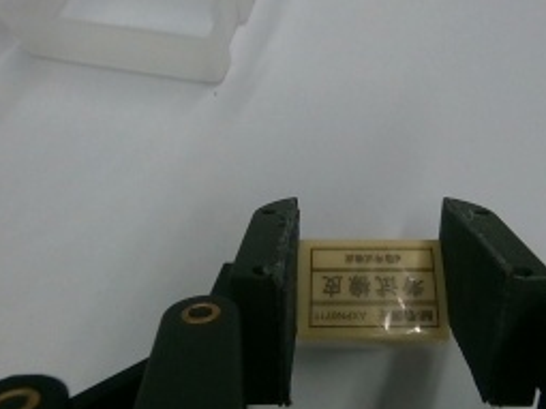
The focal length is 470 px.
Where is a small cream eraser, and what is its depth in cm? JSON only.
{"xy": [369, 294], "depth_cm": 9.6}
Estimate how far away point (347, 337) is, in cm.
9.7
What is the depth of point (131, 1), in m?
0.17
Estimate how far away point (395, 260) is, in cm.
9.9
